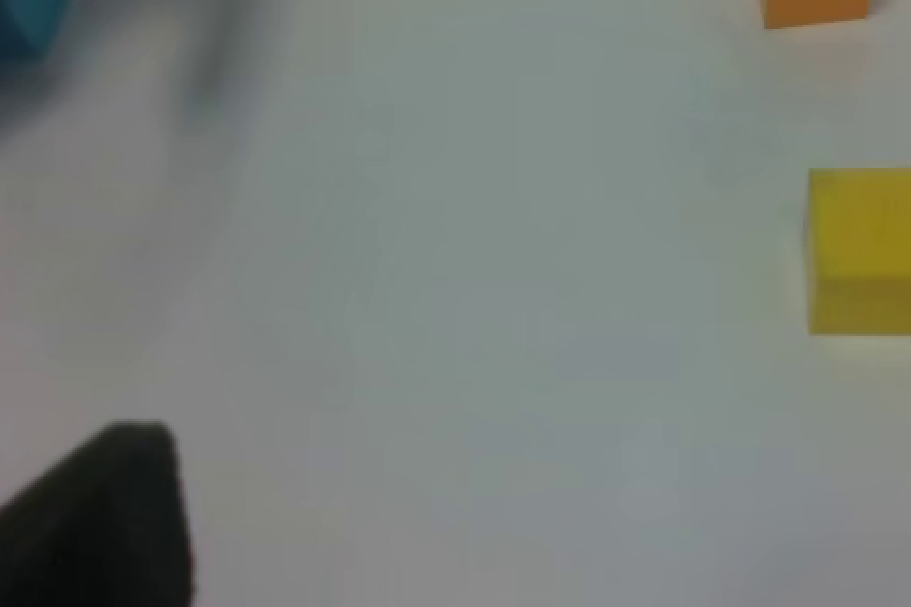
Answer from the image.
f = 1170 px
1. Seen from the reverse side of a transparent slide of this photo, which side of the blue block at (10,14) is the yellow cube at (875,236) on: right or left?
left
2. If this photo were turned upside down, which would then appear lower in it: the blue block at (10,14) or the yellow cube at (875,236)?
the blue block
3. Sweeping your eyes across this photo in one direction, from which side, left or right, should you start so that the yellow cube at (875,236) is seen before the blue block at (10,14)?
right
